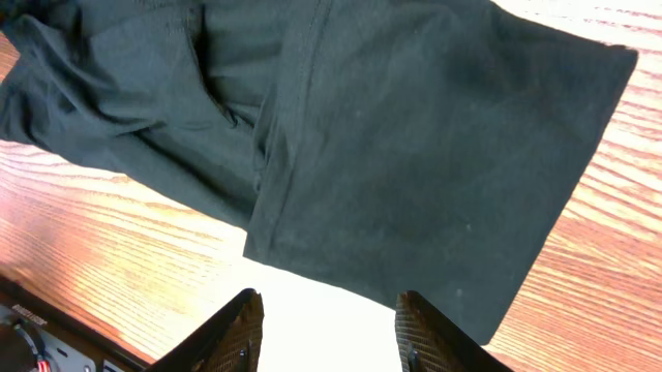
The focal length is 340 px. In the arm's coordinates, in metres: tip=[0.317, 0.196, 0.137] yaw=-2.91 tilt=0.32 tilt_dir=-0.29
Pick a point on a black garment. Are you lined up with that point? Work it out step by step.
Black garment: at (412, 150)
Where the gripper would land: (388, 180)
Error right in the picture ≈ 0.014 m
Error up in the picture ≈ 0.022 m
Picture right, in the arm's axes = (cos(yaw), sin(yaw)) = (cos(-2.91), sin(-2.91)) = (-0.973, -0.230)
Picture up, in the arm's axes = (-sin(yaw), cos(yaw)) = (0.230, -0.973)
Move = error right × picture right + error up × picture up = 0.014 × (-0.973, -0.230) + 0.022 × (0.230, -0.973) = (-0.009, -0.025) m
New position = tip + move = (0.317, 0.196) + (-0.009, -0.025) = (0.308, 0.171) m
Distance to move = √((-0.009)² + (-0.025)²) = 0.027 m
Lined up (within 0.02 m)? 0.027 ≥ 0.02, so no
